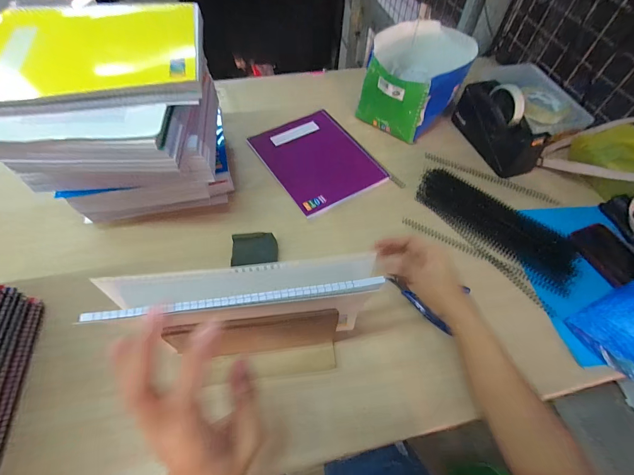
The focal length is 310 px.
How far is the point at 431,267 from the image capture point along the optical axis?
0.418 m

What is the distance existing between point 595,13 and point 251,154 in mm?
865

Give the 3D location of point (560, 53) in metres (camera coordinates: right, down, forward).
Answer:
(0.647, -0.491, 0.825)

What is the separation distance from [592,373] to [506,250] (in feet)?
0.699

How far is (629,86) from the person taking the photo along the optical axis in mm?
686

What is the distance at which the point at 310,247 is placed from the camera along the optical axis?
54.3cm

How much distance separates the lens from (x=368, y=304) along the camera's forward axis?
0.469m

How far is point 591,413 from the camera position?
2.702ft

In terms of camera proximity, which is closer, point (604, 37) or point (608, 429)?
point (604, 37)

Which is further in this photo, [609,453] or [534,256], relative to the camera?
[609,453]

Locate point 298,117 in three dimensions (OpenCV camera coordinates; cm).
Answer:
(-4.7, -30.6, 79.2)

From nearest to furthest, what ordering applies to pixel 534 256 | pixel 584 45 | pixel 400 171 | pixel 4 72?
pixel 4 72 → pixel 534 256 → pixel 400 171 → pixel 584 45

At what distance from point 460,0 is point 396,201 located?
0.921 meters

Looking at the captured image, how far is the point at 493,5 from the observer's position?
0.907m

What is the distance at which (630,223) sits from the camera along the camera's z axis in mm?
570

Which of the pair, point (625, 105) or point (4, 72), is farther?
point (625, 105)

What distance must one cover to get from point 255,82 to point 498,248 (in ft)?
2.472

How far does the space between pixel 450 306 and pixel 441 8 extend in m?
1.282

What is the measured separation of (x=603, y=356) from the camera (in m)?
0.456

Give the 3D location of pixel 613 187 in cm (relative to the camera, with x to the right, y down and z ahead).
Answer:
(60.2, -10.1, 63.1)

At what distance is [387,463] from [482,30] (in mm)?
1188

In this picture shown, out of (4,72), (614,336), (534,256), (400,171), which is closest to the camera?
(4,72)

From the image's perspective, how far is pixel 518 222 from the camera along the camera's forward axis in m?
0.581
